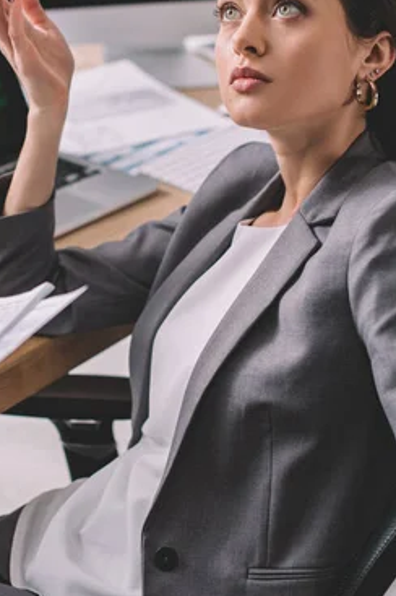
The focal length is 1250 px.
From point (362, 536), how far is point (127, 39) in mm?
1434

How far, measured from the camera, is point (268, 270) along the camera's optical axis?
4.02ft

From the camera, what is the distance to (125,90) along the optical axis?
2.29 meters

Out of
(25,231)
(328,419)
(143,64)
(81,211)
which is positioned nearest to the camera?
(328,419)

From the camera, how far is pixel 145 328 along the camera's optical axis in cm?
141

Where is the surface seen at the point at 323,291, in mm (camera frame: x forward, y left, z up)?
(1149, -115, 6)

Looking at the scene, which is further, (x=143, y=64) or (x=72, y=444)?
(x=143, y=64)

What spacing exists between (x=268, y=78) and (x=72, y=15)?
1.13 metres

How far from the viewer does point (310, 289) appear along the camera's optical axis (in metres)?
1.16

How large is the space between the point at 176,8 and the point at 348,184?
49.5 inches

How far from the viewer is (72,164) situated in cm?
192

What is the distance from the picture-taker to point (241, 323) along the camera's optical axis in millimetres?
1199

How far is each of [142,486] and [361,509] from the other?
260mm

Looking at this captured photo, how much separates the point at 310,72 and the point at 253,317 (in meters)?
0.25

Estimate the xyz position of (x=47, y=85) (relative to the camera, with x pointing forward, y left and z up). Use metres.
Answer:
(1.51, 0.18, 0.26)

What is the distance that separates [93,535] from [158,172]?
2.52ft

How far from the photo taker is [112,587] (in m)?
1.27

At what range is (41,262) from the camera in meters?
1.48

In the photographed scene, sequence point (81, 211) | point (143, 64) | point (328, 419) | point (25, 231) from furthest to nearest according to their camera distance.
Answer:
1. point (143, 64)
2. point (81, 211)
3. point (25, 231)
4. point (328, 419)

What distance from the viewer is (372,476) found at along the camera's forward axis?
3.81 ft

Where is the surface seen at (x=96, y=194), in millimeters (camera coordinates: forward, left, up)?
(1829, 149, 152)

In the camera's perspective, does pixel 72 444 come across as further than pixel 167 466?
Yes

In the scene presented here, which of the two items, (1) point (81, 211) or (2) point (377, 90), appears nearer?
(2) point (377, 90)
